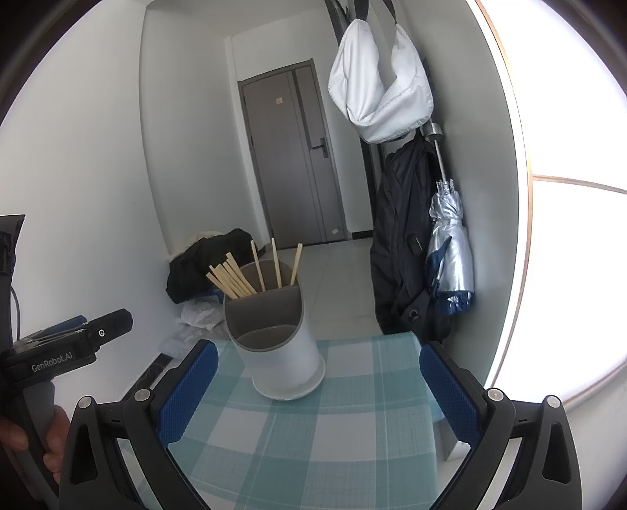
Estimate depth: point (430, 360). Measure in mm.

92mm

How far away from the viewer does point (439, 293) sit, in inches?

14.7in

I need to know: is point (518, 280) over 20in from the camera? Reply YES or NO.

NO

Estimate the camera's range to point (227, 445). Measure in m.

0.239m

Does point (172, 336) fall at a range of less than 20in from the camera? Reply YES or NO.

NO

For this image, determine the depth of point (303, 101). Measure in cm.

199.0cm

